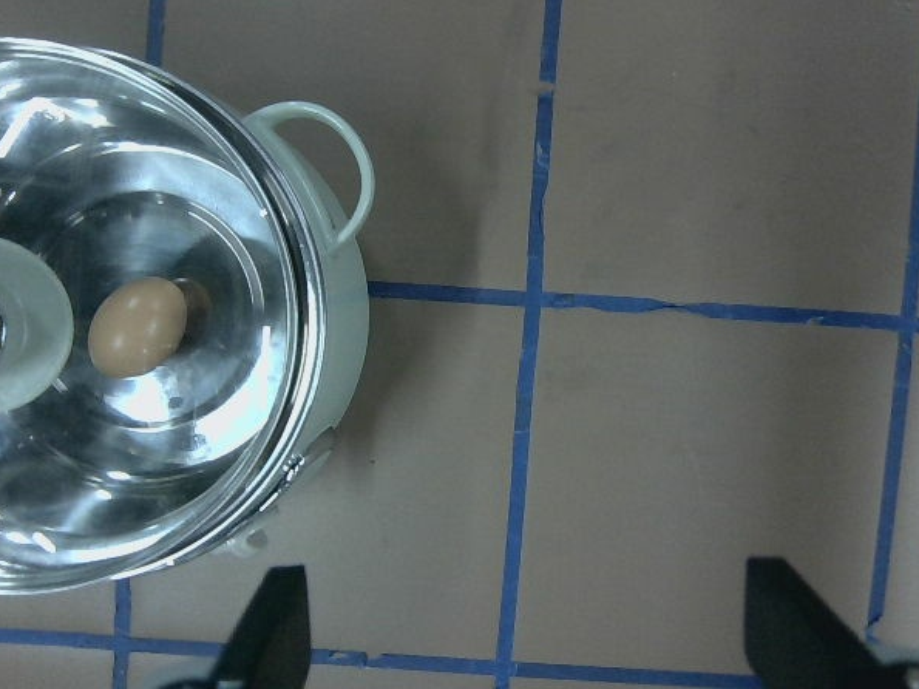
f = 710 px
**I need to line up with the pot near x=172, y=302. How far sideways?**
16.6cm to the left, roughly.

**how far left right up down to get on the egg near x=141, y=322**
It needs 18.0cm to the left and 3.7cm up.

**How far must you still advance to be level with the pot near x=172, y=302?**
21.6cm or so.

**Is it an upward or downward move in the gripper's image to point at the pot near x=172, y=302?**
I'd say up.

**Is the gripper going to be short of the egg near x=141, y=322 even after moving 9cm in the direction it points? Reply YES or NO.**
YES.

